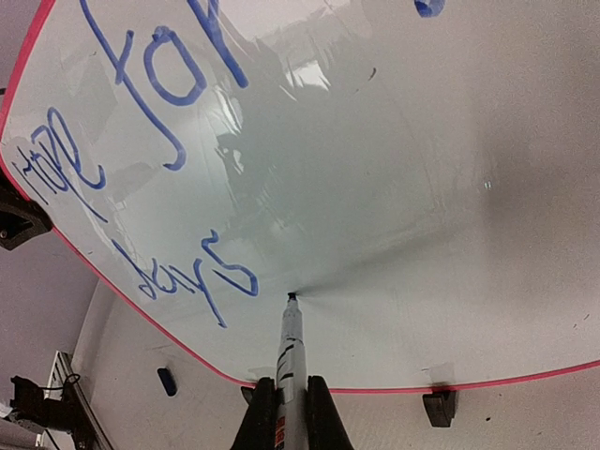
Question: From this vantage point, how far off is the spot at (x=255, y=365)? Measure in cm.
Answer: 23.1 centimeters.

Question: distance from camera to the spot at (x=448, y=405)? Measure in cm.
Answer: 17.4 centimeters.

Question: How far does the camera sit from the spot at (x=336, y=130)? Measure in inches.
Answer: 3.5 inches.

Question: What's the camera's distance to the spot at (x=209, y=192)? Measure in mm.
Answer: 120 millimeters.

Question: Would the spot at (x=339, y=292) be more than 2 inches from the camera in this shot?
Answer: Yes.

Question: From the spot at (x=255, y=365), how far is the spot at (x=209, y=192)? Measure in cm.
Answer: 16.3 centimeters.

